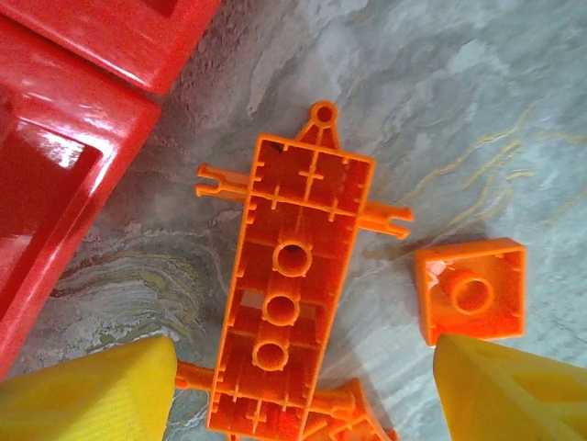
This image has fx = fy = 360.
**Question:** Quick check: fingertips to the small square orange lego, along the approach axis, how far?
**Answer:** 0.027 meters

**Question:** the move, not forward, that aims the claw at the long orange plate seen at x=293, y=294?
**Answer:** Left 0.003 meters, up 0.008 meters

**Question:** Along the direction of approach, how far does the long orange plate lie ahead of the tips?
**Answer:** 0.016 meters

